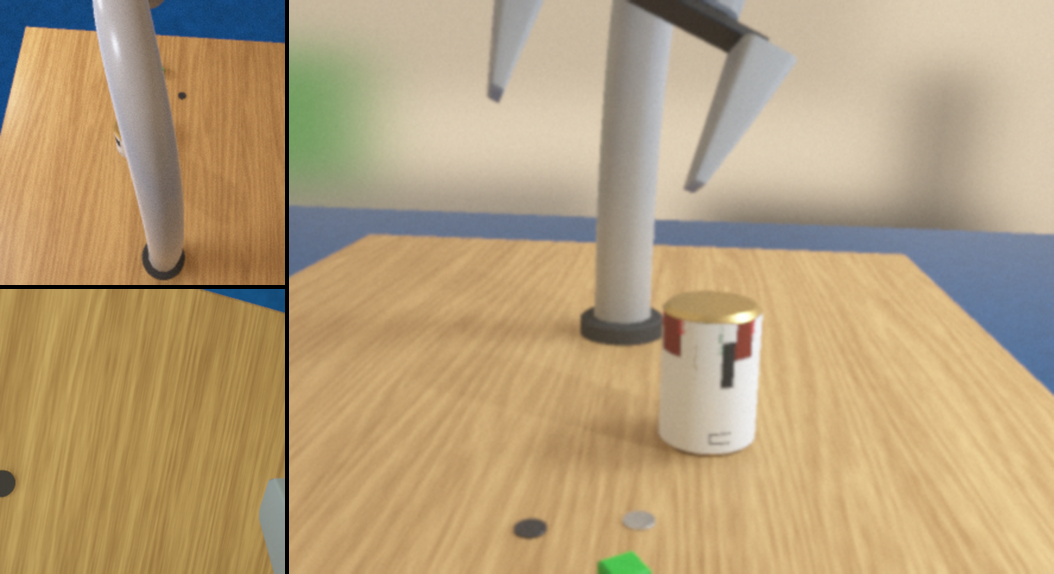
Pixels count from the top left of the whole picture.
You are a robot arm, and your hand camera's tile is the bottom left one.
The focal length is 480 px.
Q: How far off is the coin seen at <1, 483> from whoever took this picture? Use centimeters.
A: About 35.4 centimeters
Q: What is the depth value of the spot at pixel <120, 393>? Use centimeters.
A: About 38.7 centimeters
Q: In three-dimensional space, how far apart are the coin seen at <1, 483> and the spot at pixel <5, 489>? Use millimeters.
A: About 6 millimeters
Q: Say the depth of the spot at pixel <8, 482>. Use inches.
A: About 14.0 inches
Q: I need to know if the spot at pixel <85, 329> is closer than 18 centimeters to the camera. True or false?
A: False
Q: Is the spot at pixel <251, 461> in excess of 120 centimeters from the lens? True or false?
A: False
